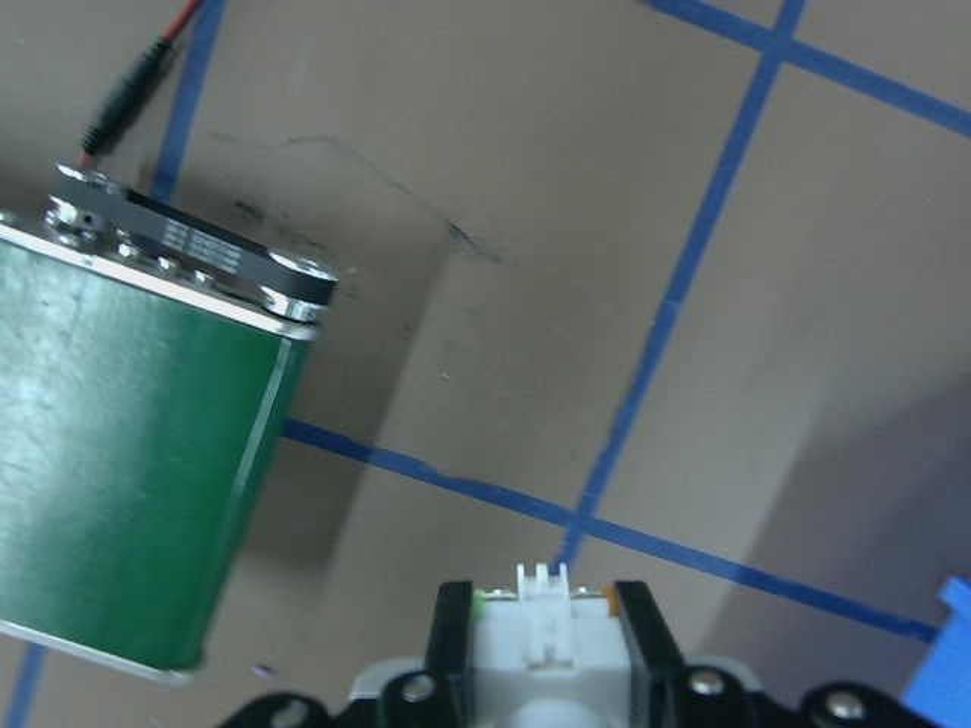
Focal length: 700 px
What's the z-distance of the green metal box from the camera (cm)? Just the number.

26.5

